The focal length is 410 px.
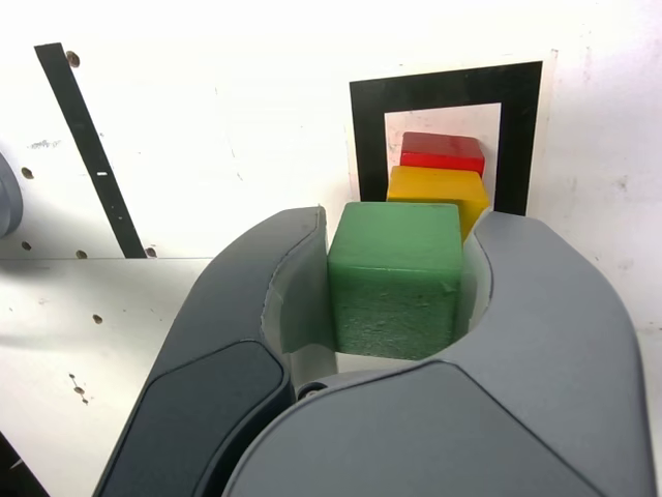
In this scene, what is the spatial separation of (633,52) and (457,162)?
0.098 m

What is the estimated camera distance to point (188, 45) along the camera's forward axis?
227 millimetres

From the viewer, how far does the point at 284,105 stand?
233 mm

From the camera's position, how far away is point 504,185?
233 millimetres

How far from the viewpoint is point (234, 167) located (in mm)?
259

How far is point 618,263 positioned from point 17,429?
2.075ft

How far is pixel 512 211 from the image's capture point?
0.780 ft

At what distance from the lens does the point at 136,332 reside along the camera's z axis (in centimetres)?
35.5

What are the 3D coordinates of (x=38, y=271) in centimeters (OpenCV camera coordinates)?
(-24.6, 1.9, 34.1)

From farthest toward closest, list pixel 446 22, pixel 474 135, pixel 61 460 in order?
1. pixel 61 460
2. pixel 474 135
3. pixel 446 22

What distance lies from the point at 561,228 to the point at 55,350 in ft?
1.466

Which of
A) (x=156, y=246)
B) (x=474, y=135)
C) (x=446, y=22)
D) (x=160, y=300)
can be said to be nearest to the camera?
(x=446, y=22)

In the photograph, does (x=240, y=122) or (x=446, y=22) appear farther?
(x=240, y=122)

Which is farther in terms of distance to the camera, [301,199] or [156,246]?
[156,246]

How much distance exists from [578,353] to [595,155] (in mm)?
196

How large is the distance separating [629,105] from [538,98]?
1.72 inches

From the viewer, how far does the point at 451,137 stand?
8.74 inches

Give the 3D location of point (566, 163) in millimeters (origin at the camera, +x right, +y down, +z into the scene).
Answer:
(131, -47, 220)

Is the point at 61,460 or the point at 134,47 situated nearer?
the point at 134,47

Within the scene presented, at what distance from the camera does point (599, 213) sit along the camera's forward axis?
0.755 ft

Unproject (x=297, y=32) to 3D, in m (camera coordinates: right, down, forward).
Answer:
(-0.016, -0.115, 0.214)

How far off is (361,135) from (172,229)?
15.3cm

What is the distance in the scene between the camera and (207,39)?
224mm
